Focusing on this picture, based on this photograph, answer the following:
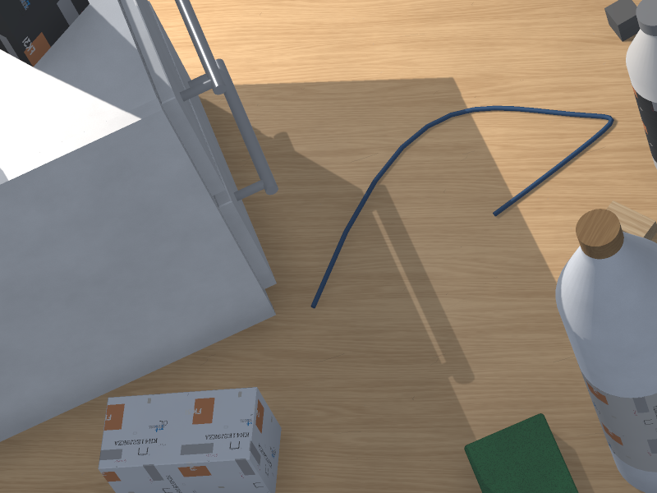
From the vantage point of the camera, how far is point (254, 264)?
2.021 meters

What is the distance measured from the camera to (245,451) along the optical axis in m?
1.903

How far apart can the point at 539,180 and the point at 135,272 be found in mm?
355

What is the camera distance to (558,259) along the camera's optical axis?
2005mm

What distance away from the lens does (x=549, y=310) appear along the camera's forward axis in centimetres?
198.1

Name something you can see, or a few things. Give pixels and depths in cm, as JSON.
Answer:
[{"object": "cube", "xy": [622, 18], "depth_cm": 209.1}, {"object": "box", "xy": [190, 443], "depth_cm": 192.1}]

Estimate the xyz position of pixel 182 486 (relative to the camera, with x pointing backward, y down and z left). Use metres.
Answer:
(-1.946, 0.191, 0.116)

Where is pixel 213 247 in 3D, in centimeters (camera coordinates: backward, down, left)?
(-195.6, 0.1, 9.2)

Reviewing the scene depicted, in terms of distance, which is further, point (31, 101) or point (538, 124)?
point (538, 124)

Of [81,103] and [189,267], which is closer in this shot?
[81,103]

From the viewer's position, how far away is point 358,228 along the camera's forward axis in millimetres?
2077

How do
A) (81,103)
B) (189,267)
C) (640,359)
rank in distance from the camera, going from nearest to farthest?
(640,359) < (81,103) < (189,267)

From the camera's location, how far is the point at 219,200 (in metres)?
1.953

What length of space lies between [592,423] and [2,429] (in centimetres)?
49.7

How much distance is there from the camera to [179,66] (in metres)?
2.093

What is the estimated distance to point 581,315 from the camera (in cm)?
167.9

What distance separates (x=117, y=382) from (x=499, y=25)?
18.19 inches

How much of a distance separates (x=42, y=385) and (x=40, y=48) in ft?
1.004
